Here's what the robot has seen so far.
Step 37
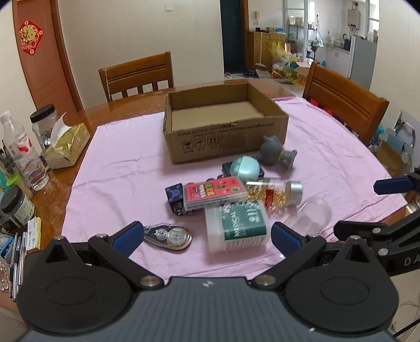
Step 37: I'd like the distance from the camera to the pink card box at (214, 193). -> In camera coordinates, the pink card box at (214, 193) has a depth of 269 mm.
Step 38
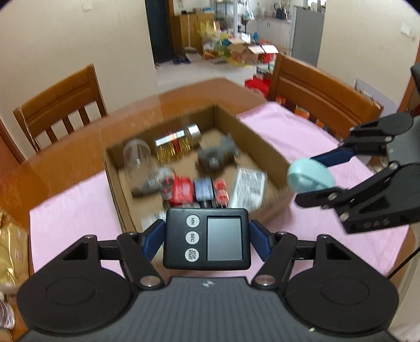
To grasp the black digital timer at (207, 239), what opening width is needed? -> A grasp on the black digital timer at (207, 239) requires a jaw opening of about 61 mm.
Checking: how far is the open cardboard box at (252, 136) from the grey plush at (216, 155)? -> Straight-line distance, the open cardboard box at (252, 136) to the grey plush at (216, 155): 75 mm.
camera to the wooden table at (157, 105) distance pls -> The camera depth at the wooden table at (157, 105) is 552 mm.
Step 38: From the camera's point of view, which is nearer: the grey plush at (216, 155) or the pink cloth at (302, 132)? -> The grey plush at (216, 155) and the pink cloth at (302, 132) differ in depth, and the closer of them is the grey plush.
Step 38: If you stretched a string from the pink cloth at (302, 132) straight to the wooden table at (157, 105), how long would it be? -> A string stretched from the pink cloth at (302, 132) to the wooden table at (157, 105) would measure 415 mm.
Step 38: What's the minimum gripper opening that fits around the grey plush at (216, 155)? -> The breadth of the grey plush at (216, 155) is about 42 mm.
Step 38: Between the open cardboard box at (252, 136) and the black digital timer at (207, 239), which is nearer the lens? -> Looking at the black digital timer at (207, 239) and the open cardboard box at (252, 136), the camera sits closer to the black digital timer.
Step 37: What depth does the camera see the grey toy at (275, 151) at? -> The grey toy at (275, 151) sits 349 mm from the camera.
